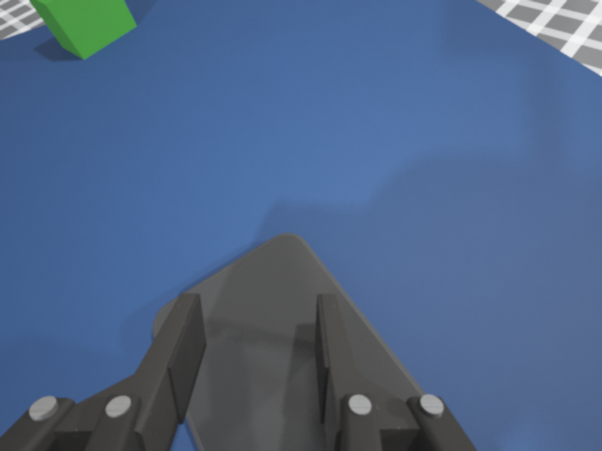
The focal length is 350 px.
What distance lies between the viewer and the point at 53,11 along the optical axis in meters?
0.226

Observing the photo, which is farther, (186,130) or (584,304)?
(186,130)

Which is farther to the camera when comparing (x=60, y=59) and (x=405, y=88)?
(x=60, y=59)

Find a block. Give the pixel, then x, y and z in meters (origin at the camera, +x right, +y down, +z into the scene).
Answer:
(85, 22), at (-0.151, -0.142, 0.243)

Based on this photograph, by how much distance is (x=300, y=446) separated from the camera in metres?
0.107

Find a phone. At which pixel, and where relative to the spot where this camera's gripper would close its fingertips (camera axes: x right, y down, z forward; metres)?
(274, 351), offset (0.004, 0.013, 0.008)

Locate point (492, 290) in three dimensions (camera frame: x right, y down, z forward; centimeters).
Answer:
(7.3, 2.5, 13.3)

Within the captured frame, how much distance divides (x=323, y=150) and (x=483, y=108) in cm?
8.7

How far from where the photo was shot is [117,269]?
15.7 cm

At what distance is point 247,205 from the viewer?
16.7 cm

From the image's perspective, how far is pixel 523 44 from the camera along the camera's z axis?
20.5cm

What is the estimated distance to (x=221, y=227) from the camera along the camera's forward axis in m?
0.162

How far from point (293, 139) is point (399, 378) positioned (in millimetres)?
126

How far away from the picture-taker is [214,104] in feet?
0.688

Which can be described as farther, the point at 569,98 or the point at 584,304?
the point at 569,98

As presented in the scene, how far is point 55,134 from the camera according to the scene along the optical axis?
0.699ft

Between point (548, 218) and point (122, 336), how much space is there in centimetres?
18.2

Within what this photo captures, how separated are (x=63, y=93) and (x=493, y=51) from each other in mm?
277

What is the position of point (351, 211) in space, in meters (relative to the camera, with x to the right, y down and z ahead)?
(0.023, -0.006, 0.158)
